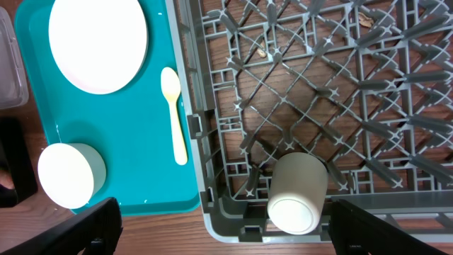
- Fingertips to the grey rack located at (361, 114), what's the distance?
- about 0.288 m
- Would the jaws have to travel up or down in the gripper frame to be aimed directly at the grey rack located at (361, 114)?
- down
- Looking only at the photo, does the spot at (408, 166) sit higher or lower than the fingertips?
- higher
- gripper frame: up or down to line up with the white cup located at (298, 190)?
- down
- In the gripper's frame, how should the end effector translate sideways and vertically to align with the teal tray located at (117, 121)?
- 0.194 m left and 0.091 m down
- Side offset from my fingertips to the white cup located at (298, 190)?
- 0.079 m right
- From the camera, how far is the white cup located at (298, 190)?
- about 0.248 m
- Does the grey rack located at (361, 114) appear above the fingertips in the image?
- yes
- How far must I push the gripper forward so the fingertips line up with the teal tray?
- about 0.304 m
